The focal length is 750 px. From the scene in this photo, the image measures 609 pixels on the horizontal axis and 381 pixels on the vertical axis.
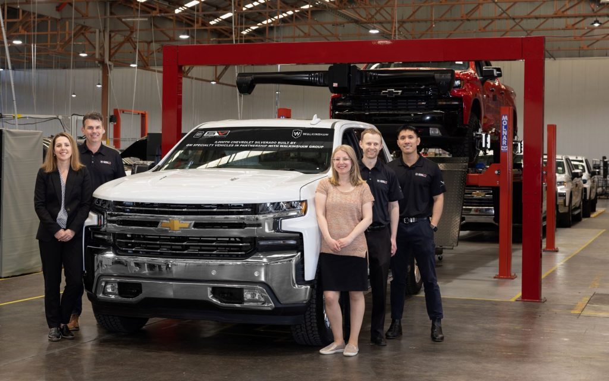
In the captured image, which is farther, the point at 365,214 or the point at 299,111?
the point at 299,111

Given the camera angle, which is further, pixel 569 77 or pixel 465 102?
pixel 569 77

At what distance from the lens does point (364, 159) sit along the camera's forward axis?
5.84 meters

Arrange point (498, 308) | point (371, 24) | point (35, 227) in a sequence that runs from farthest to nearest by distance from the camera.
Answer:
point (371, 24) → point (35, 227) → point (498, 308)

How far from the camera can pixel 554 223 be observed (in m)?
13.4

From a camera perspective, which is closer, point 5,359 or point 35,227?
point 5,359

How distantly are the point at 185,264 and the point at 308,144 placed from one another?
5.89ft

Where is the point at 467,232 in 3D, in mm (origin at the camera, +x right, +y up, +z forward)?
(3833, -988, 17672)

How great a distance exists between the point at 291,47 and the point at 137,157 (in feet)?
31.9

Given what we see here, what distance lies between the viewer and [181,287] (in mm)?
5336

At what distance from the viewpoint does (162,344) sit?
19.9 feet

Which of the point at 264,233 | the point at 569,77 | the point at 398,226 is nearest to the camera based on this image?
the point at 264,233

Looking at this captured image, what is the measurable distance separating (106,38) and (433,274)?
91.2 ft

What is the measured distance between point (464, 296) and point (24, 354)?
494 centimetres

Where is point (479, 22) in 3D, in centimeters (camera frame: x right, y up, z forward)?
(793, 758, 3397)

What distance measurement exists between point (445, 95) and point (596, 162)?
23.2 meters

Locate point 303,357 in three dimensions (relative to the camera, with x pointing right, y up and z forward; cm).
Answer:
(-1, -125, 561)

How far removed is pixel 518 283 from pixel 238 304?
543 centimetres

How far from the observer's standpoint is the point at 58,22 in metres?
31.0

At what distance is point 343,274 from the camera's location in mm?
5441

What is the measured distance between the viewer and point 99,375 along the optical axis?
508 cm

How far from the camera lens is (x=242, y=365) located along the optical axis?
5.40m

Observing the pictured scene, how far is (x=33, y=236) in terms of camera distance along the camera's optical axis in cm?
1010
